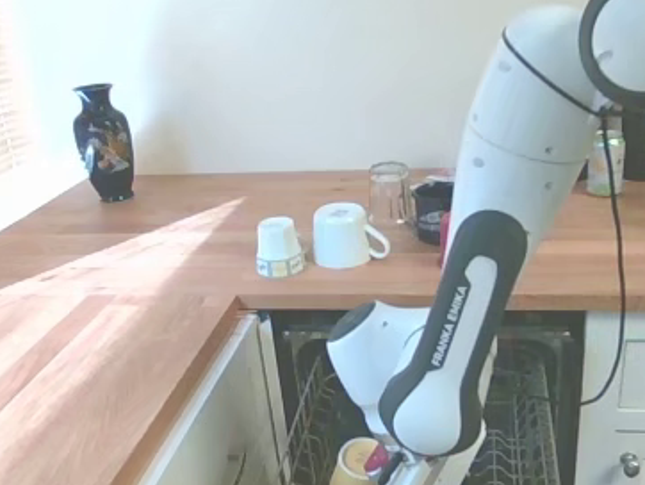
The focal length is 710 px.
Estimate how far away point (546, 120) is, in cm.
57.4
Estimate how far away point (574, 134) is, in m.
0.583
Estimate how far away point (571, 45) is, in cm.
55.4
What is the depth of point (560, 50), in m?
0.555
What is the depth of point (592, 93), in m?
0.572
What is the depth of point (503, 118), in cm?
58.9
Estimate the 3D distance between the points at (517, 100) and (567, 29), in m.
0.066
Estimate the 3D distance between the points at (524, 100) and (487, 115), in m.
0.038
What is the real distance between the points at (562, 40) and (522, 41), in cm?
3.1
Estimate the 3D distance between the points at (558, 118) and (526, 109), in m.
0.027
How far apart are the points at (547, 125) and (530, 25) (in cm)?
8.1
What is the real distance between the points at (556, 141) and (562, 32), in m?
0.086
